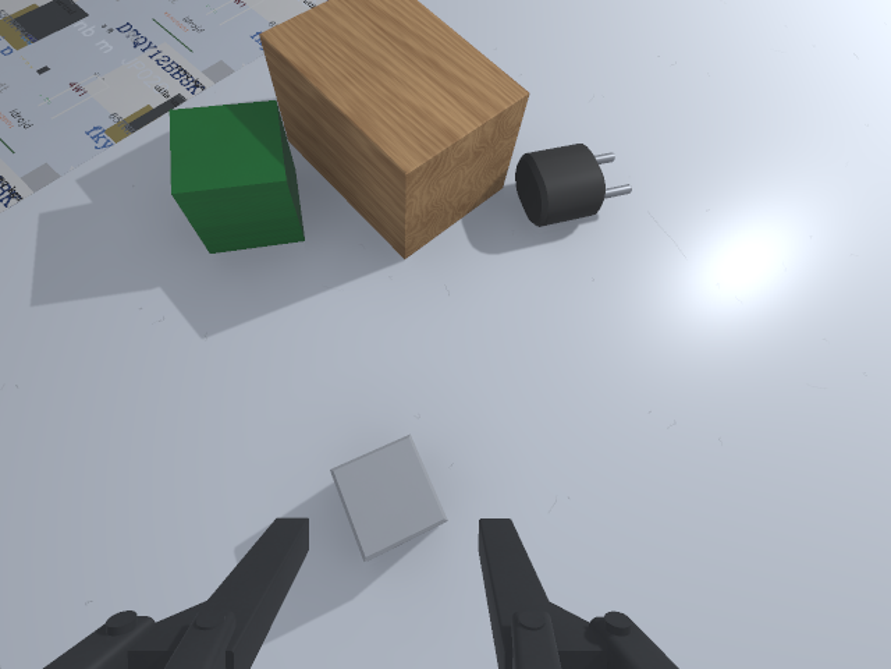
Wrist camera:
the point at 41,38 distance from fingertips (metres): 0.305
end effector approach distance the block at 235,176 (metres): 0.061
the block at 394,113 approach depth from the fingertips (metres): 0.058
the block at 387,496 depth along approach from the gripper tips (metres): 0.026
fingertip plane to the plug at 563,184 (metres): 0.089
the plug at 563,184 left/right of gripper: right
offset to the point at 734,96, gripper frame (metres): 0.178 to the right, then 0.173 up, then 0.158 forward
